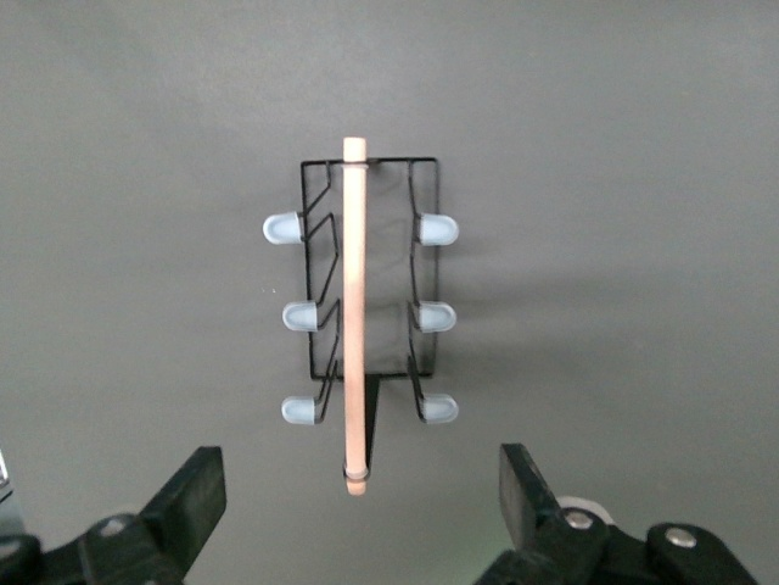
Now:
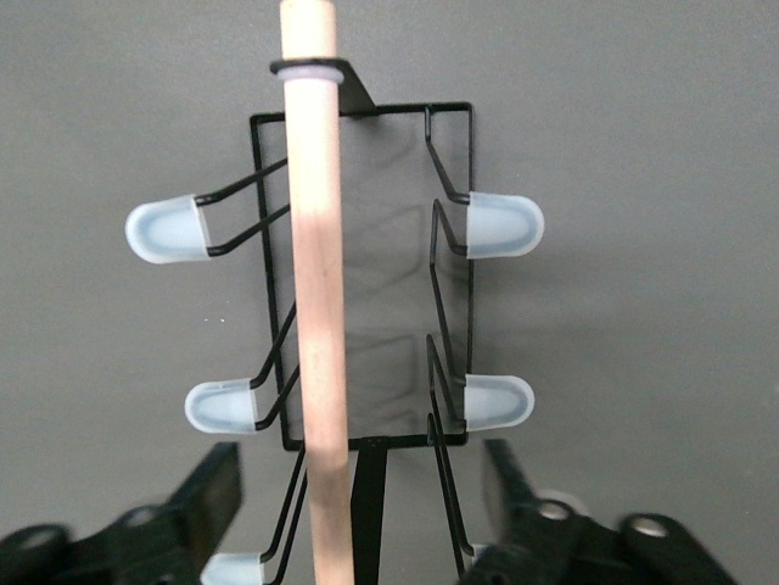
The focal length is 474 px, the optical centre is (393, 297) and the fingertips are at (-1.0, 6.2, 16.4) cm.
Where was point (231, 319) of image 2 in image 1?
[280, 290]
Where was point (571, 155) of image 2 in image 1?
[499, 190]
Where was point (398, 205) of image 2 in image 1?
[390, 218]
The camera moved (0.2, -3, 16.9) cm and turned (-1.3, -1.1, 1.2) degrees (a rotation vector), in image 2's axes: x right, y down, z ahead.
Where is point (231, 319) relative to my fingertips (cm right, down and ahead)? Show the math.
Match in image 1: (280, 290)
Lens distortion: small
Corrected for the turn = (280, 290) rotated by (1.3, 1.1, -1.2) degrees = (289, 282)
Shift in x = 289 − 231 = 58 px
Pixels from centre = 289 − 393 = -104 px
Depth = (focal length × move right − pixels from centre × move ahead) / shift = (474 × 0.2 − (-104) × 16.9) / 58 = (94.8 − (-1757.6)) / 58 = 1852.4 / 58 = 31.9 cm
Right of the camera = (x − centre x) × depth / focal length = (231 − 393) × 31.9 / 474 = -10.9 cm
Down from the camera = (y − centre y) × depth / focal length = (319 − 297) × 31.9 / 474 = 1.5 cm
Offset = (right, down, depth) − fingertips = (-10.9, 1.5, 31.9) − (-1.0, 6.2, 16.4) = (-9.9, -4.7, 15.5) cm
Between the fingers? no
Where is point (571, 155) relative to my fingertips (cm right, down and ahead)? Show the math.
Match in image 1: (499, 190)
Lens distortion: small
Corrected for the turn = (499, 190) rotated by (1.3, 1.1, -1.2) degrees = (507, 176)
Shift in x = 507 − 571 = -64 px
Pixels from centre = 507 − 393 = 114 px
Depth = (focal length × move right − pixels from centre × move ahead) / shift = (474 × 0.2 − 114 × 16.9) / (-64) = (94.8 − 1926.6) / (-64) = -1831.8 / (-64) = 28.6 cm
Right of the camera = (x − centre x) × depth / focal length = (571 − 393) × 28.6 / 474 = 10.7 cm
Down from the camera = (y − centre y) × depth / focal length = (155 − 297) × 28.6 / 474 = -8.6 cm
Offset = (right, down, depth) − fingertips = (10.7, -8.6, 28.6) − (-1.0, 6.2, 16.4) = (11.7, -14.8, 12.2) cm
Between the fingers? no
